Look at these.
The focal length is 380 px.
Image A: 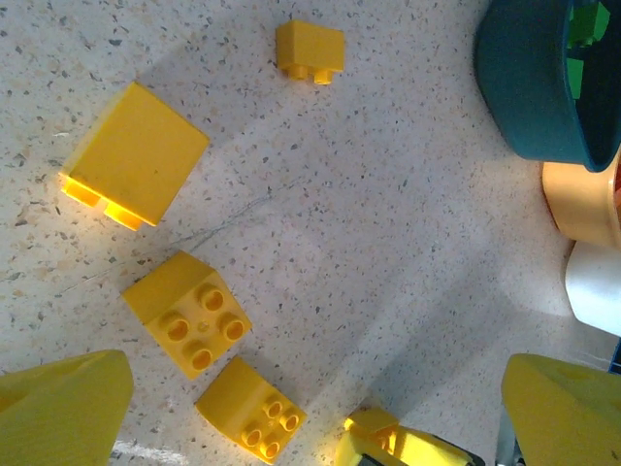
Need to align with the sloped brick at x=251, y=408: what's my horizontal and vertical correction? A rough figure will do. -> Left by 3cm, then down by 9cm
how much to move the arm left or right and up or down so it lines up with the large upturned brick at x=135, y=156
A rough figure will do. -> Left by 6cm, then up by 4cm
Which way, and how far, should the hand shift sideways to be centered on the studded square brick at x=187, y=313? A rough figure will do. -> Left by 5cm
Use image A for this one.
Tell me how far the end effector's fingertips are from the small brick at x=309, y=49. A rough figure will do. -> About 15cm
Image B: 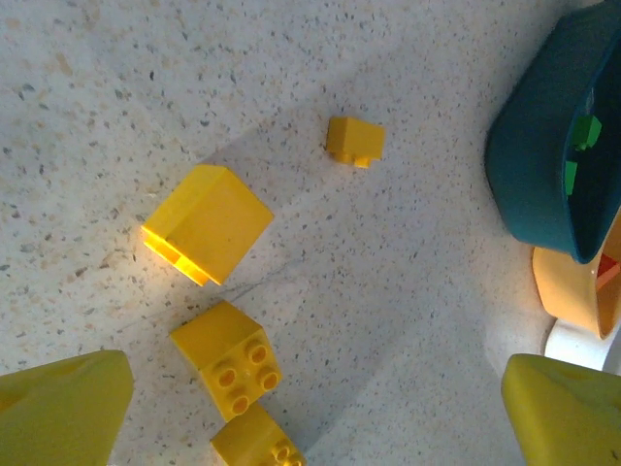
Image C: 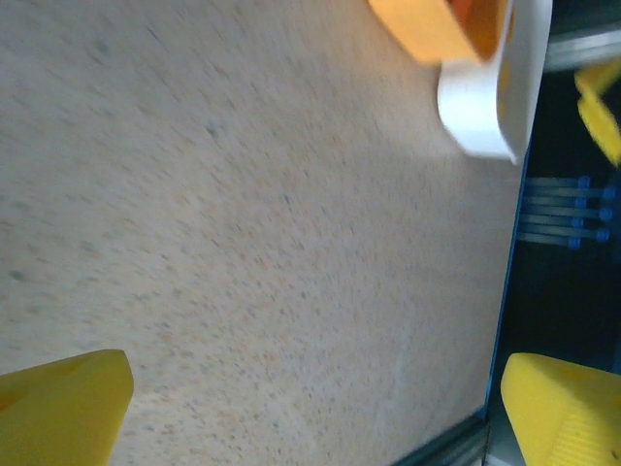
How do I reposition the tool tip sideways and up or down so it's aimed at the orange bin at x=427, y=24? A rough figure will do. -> Right by 9cm, then up by 8cm
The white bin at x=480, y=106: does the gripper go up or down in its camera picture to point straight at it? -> Up
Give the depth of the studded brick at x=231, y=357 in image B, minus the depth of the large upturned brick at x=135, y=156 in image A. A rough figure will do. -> 3cm
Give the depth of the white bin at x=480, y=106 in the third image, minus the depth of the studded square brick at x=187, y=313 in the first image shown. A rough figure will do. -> 23cm
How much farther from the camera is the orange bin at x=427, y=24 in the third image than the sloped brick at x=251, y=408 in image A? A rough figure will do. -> 11cm
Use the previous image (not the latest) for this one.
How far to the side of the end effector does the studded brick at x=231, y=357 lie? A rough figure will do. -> Left by 4cm
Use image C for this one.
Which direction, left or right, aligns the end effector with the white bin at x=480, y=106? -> Right
